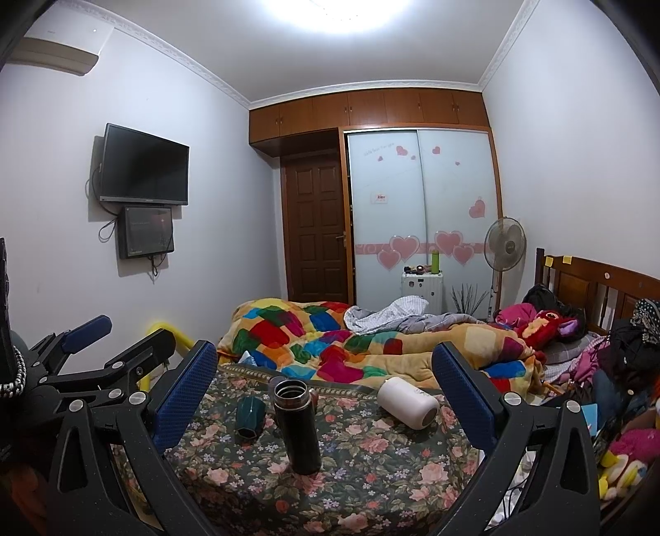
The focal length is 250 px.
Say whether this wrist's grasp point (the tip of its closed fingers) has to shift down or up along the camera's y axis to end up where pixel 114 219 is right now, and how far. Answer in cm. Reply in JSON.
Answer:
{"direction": "up", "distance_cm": 32.6}

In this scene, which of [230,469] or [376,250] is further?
[376,250]

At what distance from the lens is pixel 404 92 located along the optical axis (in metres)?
2.003

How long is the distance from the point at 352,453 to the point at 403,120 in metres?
2.581

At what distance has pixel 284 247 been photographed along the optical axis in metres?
3.283

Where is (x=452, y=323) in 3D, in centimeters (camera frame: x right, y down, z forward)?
(56.3, 22.1, 98.8)

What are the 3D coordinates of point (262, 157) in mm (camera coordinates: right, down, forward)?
(-728, -1397, 2824)

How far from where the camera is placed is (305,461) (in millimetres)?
371

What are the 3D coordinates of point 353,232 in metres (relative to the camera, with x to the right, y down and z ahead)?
(0.299, -0.385, 2.429)

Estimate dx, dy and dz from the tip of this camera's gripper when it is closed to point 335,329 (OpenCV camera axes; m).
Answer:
(0.072, 0.263, 1.195)

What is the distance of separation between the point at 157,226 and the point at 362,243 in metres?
1.782

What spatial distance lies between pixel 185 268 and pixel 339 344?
125.1cm

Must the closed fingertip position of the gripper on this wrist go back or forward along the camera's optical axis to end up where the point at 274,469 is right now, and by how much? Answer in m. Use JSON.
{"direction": "forward", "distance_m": 0.257}

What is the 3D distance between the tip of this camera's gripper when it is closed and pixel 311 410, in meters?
0.296

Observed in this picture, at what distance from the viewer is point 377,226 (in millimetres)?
2361

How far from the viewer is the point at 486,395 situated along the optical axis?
0.081m

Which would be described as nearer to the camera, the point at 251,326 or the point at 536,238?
the point at 251,326

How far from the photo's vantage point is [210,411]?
59.2 cm

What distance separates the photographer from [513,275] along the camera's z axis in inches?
71.29

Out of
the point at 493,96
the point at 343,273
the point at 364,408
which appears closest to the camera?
the point at 364,408

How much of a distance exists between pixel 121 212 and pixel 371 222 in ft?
6.732

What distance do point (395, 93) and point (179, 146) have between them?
205.6 cm

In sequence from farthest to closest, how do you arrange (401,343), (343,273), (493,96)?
(343,273) > (493,96) > (401,343)

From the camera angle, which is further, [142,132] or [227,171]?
[227,171]

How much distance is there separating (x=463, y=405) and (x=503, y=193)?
102.23 inches

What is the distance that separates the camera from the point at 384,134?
7.173ft

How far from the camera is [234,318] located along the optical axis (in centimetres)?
129.6
